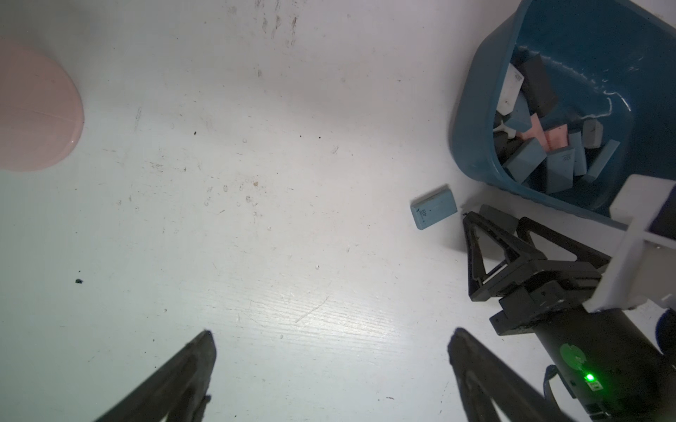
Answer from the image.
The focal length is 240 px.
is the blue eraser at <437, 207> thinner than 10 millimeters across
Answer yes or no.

No.

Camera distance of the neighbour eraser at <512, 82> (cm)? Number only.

22.5

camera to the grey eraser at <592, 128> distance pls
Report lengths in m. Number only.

0.246

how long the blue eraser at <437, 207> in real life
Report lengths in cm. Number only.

4.7

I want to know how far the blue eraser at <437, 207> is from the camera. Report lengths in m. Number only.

0.246

